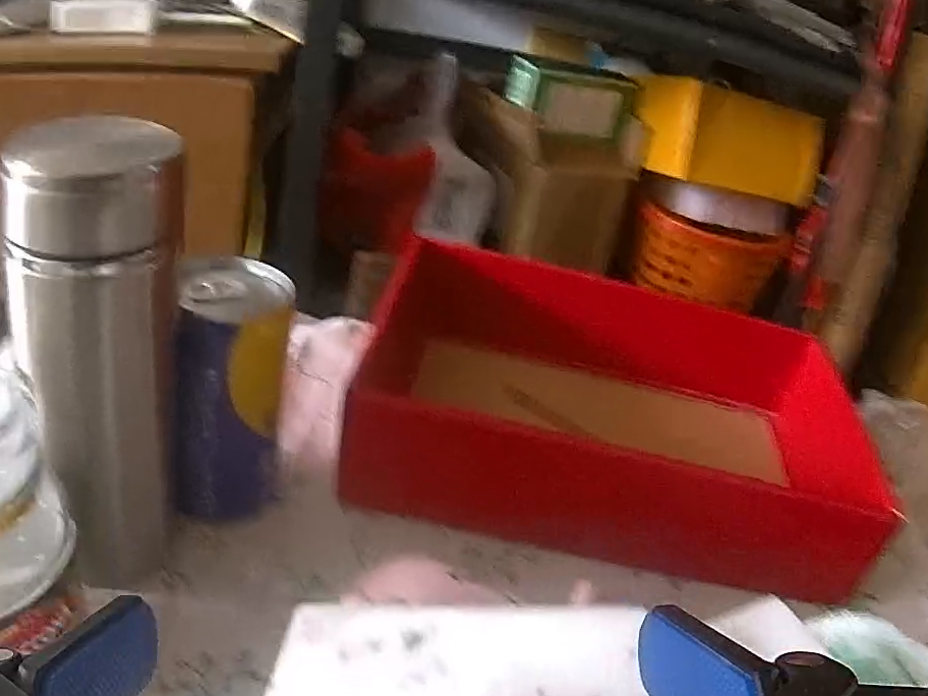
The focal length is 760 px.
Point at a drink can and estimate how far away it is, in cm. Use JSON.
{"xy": [232, 302], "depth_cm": 29.2}
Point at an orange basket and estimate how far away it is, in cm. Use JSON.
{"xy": [679, 256], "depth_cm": 84.3}
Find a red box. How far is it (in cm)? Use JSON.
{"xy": [752, 395], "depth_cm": 48.7}
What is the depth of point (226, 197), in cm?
68.2
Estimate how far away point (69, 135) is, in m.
0.219
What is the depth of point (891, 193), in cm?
64.7
